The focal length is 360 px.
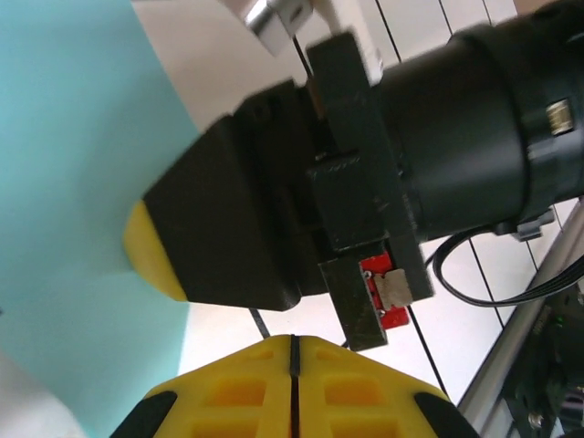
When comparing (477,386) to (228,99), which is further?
(477,386)

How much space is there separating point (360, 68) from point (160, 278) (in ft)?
0.29

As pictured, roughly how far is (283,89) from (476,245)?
0.26 m

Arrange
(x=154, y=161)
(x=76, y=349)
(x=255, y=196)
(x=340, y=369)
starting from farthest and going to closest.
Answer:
(x=154, y=161) → (x=76, y=349) → (x=255, y=196) → (x=340, y=369)

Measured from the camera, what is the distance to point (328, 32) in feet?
0.76

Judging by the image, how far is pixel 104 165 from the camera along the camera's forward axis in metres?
0.14

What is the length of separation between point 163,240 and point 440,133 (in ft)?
0.28

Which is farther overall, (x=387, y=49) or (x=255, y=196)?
(x=387, y=49)

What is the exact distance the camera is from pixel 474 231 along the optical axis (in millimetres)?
111

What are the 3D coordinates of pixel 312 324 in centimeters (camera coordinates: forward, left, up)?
(18.9, -1.2, -5.4)

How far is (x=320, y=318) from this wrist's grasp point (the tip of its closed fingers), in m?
0.10

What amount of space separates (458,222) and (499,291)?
26.1cm

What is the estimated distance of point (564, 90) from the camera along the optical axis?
3.32 inches

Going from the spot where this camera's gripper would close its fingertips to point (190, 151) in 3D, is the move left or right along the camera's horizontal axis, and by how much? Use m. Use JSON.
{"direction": "left", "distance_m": 0.030}

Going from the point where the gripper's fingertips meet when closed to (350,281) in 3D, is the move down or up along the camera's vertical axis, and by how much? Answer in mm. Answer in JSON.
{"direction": "up", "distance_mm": 21}

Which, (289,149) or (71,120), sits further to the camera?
(71,120)

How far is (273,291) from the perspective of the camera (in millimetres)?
107

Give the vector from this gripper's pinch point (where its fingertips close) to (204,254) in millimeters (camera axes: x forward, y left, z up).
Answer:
(14, 27, 24)

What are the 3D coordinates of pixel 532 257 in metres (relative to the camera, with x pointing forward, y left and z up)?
(0.365, -0.247, -0.037)

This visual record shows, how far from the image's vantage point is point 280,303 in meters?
0.11

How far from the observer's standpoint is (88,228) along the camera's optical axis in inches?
5.31

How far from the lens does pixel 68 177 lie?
0.13 m

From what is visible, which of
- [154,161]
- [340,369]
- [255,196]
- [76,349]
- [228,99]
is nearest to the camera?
[340,369]

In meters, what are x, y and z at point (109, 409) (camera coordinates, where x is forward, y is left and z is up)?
(0.130, 0.066, -0.069)

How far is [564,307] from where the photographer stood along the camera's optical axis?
0.36m

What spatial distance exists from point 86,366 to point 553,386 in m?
0.36

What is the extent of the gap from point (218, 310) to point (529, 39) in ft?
0.47
